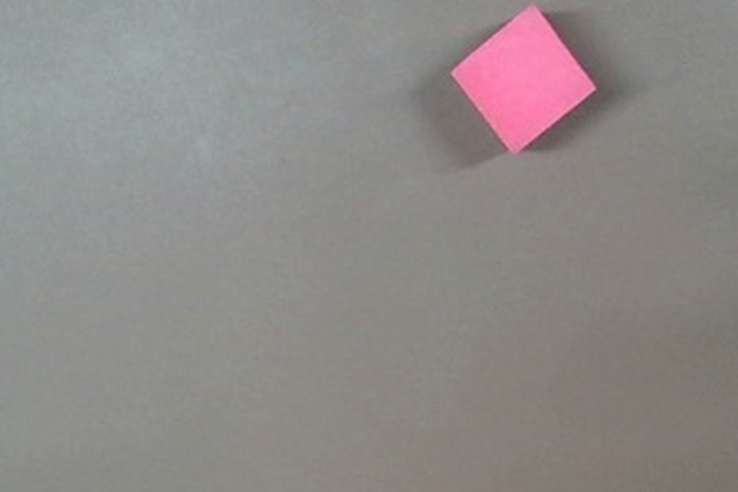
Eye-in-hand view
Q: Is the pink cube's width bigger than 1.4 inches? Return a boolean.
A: True
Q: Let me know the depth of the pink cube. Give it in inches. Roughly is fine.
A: 21
